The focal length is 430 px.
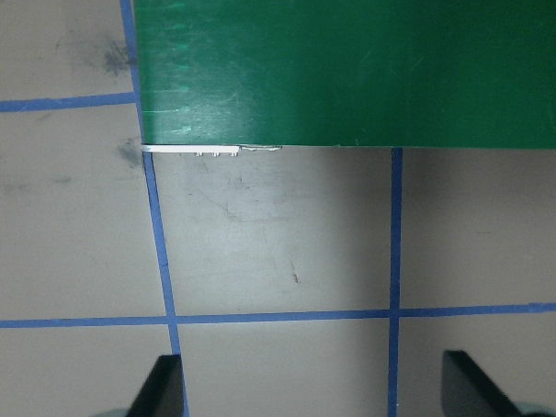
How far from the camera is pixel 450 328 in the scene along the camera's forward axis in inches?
17.89

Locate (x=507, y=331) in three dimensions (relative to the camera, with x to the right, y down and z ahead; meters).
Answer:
(0.245, 0.131, 0.453)

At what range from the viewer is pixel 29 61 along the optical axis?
39.8 centimetres

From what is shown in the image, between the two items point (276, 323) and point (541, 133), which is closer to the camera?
point (541, 133)

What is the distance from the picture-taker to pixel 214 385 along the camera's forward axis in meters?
0.49

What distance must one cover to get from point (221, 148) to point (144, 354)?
0.896 feet

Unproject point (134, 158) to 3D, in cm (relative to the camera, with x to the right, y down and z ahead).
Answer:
(-14.1, -4.9, 41.9)

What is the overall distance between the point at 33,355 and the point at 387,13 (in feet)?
1.67

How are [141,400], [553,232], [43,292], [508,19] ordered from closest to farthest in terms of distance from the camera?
1. [141,400]
2. [508,19]
3. [553,232]
4. [43,292]

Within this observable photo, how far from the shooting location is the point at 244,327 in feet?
1.52

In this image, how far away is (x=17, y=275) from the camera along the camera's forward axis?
0.46m

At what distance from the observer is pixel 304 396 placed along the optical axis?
1.589 ft

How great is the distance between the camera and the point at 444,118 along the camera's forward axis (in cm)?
33.0

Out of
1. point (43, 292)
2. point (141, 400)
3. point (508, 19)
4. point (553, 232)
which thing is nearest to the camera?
point (141, 400)

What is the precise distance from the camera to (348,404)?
48.5 cm

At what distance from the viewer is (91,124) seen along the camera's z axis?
1.351 feet

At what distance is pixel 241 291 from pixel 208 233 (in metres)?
0.07

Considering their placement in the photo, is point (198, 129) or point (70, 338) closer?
point (198, 129)

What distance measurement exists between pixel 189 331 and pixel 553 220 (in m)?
0.39

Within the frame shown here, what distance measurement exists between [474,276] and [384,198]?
127 mm

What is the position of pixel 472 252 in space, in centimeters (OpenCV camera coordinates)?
(19.7, 4.4, 43.0)

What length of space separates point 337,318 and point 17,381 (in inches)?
15.02

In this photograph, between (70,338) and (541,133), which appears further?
(70,338)
